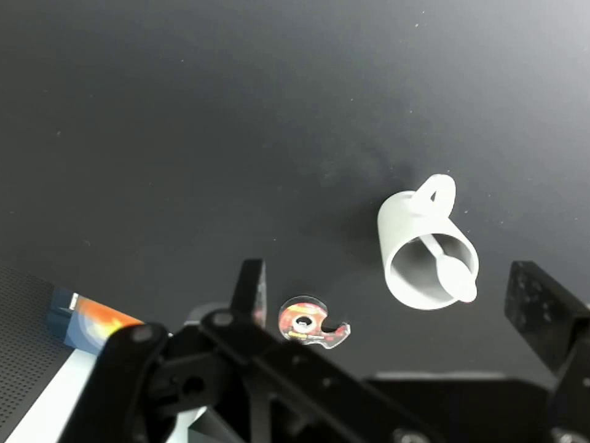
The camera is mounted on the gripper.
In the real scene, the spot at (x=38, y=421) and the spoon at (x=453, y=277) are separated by 0.846 metres, point to point.
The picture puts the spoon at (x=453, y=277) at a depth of 0.431 metres.
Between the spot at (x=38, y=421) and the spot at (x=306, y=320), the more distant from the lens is the spot at (x=38, y=421).
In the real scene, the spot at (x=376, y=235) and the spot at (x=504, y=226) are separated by 0.153 metres, point to point.
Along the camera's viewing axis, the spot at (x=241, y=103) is 0.496 metres out.
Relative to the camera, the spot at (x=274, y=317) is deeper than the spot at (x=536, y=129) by 0.118 metres.
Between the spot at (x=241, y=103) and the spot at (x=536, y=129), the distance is 0.324 metres.
